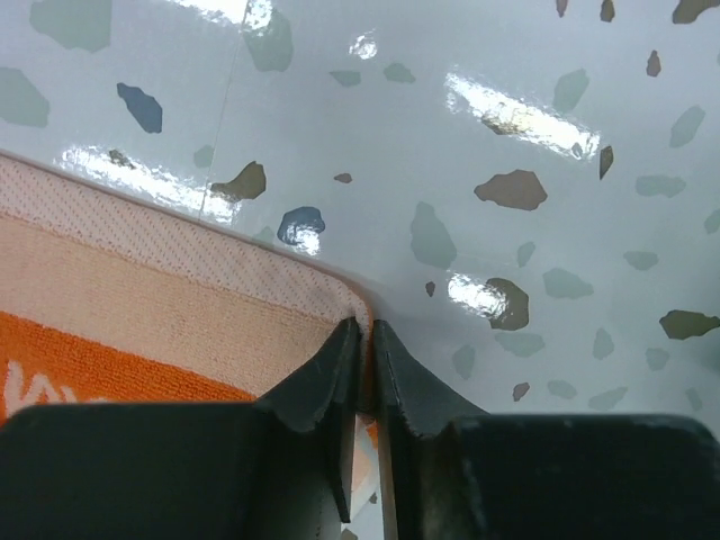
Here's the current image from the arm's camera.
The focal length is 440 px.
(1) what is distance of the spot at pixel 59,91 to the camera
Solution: 12.6 cm.
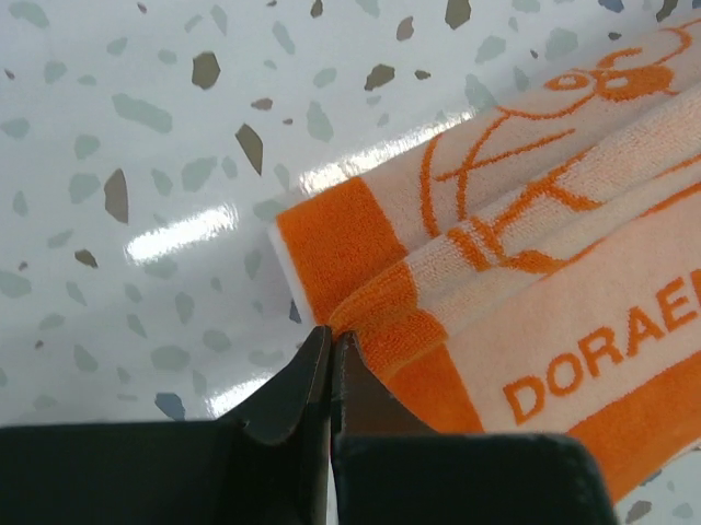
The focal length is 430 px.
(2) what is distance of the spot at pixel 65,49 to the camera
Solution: 21.1 cm.
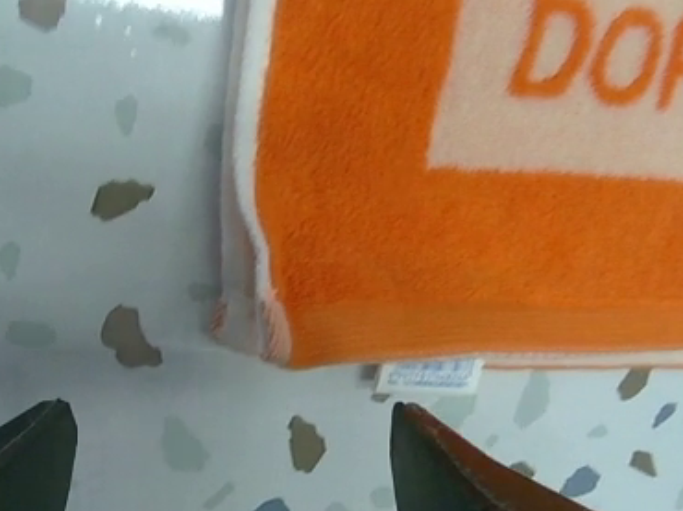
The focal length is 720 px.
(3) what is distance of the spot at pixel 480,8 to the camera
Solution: 19.2 cm.
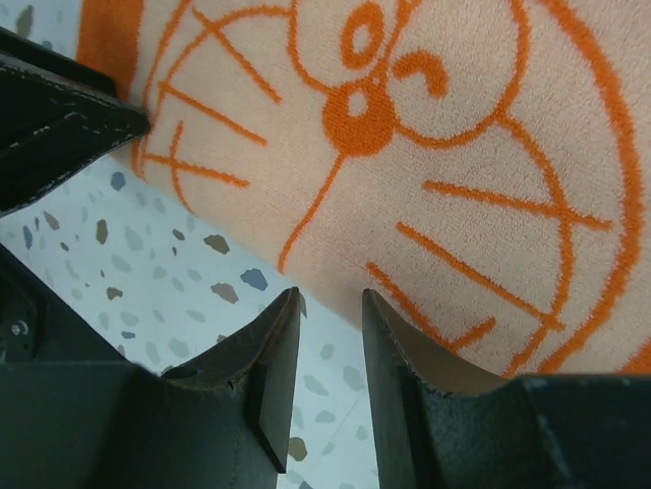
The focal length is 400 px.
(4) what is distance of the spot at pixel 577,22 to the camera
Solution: 12.1 cm.
